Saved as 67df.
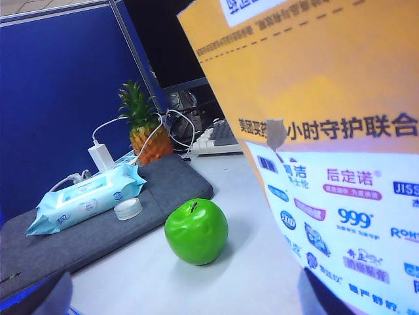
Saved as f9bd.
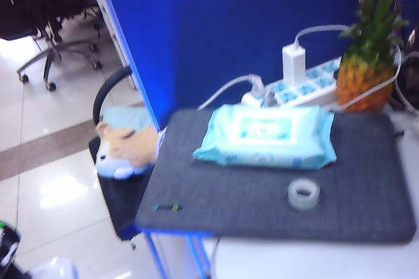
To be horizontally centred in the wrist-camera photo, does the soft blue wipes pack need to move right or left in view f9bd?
left

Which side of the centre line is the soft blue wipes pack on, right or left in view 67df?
left

